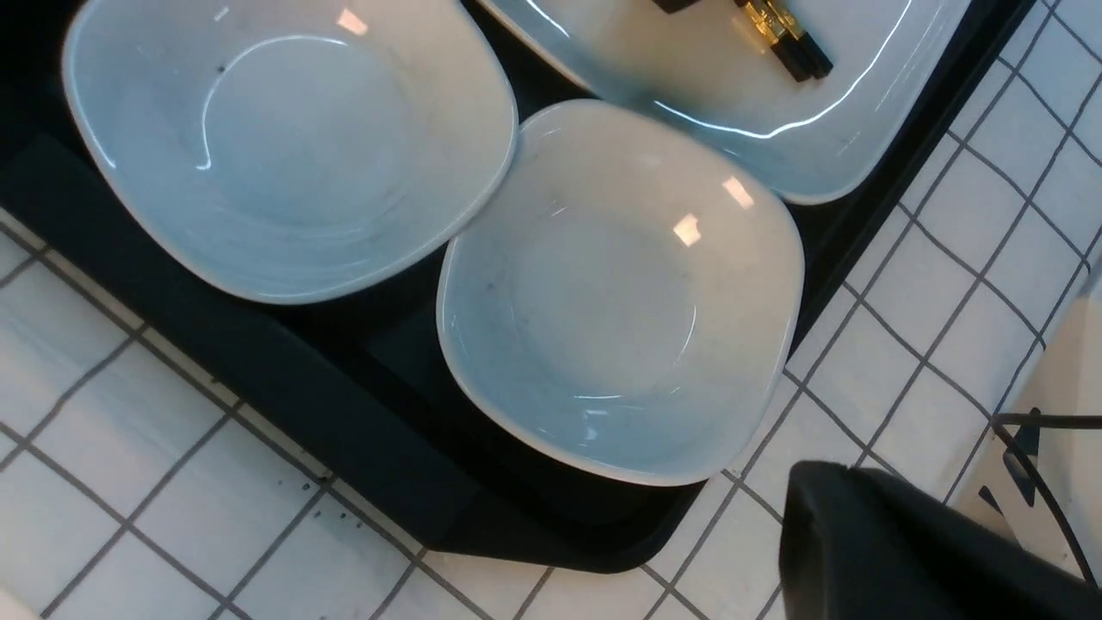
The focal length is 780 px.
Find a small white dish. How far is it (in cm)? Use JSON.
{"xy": [622, 281], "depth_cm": 29.5}
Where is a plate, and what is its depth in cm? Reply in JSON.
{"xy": [683, 65], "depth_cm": 31.3}
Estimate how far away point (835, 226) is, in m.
0.321
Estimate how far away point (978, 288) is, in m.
0.343
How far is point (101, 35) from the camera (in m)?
0.239
